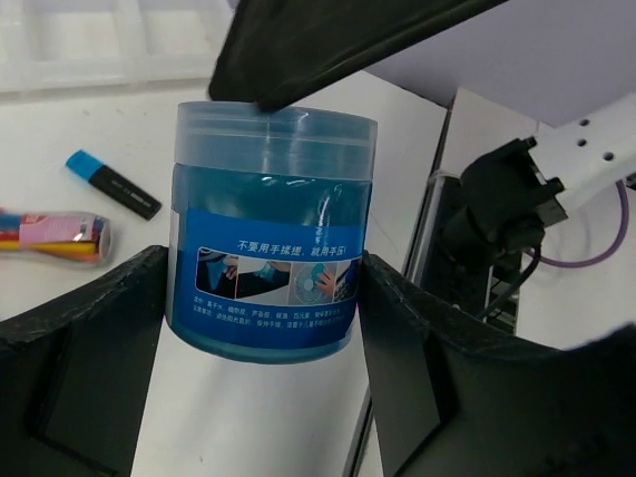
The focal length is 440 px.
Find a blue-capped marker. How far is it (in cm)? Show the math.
Position in the image: (82, 164)
Opposite edges: (71, 157), (156, 212)
Size in the image = √((156 - 71)² + (212 - 157)²) = 101 px
Actual size ≈ 10.7 cm
Depth = focal length × actual size / size in the image = 440 × 10.7 / 101 = 46.6 cm
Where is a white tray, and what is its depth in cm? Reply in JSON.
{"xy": [20, 19], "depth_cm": 44.9}
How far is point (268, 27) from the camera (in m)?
0.089
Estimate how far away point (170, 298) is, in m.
0.131
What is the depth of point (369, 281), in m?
0.127
